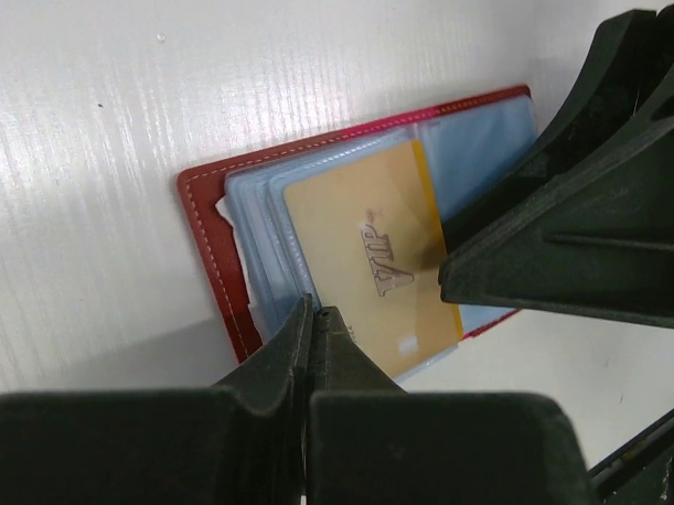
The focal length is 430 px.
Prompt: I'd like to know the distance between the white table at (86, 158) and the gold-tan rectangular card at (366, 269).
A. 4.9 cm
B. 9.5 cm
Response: B

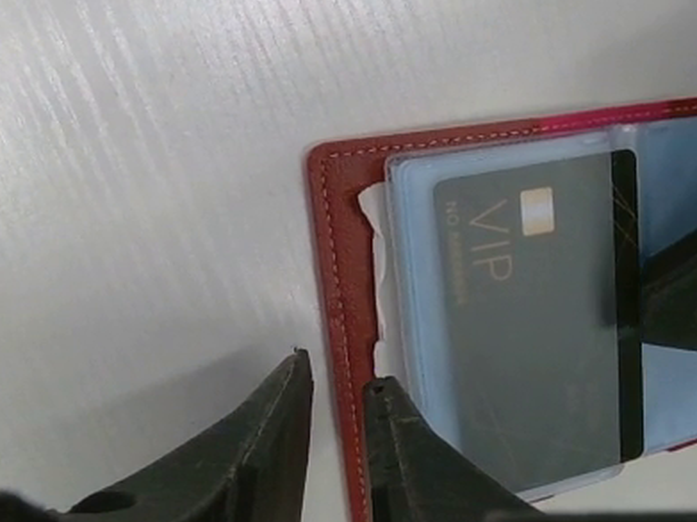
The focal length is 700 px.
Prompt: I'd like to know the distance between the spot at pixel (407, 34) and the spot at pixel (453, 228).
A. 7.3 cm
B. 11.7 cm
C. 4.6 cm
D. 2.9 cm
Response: C

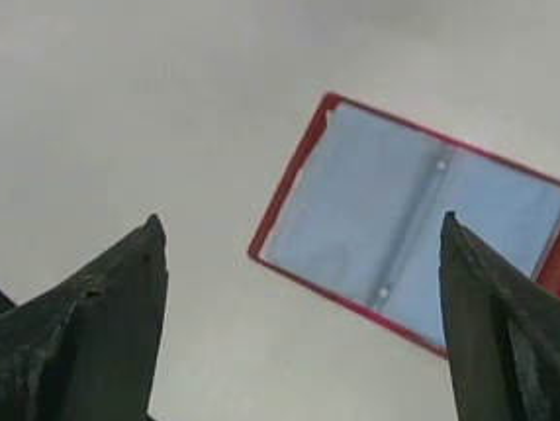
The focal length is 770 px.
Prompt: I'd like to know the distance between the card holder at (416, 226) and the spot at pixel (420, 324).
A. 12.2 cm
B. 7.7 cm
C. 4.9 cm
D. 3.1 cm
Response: C

